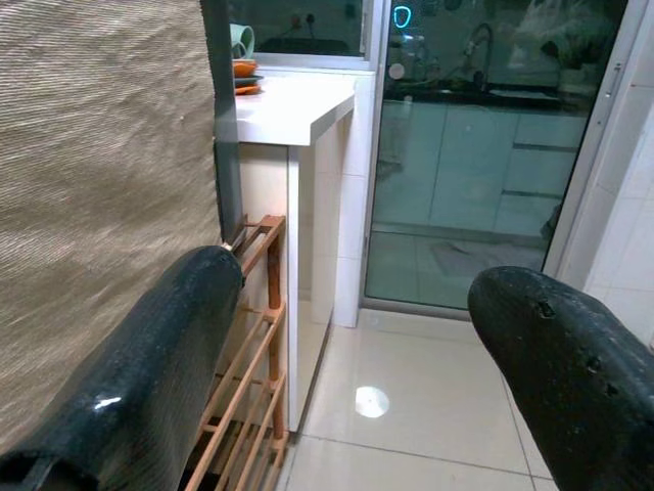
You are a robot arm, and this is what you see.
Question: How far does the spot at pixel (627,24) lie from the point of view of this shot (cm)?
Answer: about 92.9 centimetres

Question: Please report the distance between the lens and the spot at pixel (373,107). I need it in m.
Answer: about 1.013 metres

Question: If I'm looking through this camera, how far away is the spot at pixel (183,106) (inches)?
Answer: about 14.6 inches

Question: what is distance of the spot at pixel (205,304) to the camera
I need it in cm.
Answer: about 7.5 centimetres

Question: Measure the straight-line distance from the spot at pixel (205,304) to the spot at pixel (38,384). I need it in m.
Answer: about 0.248 metres

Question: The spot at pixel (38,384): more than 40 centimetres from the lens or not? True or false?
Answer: false

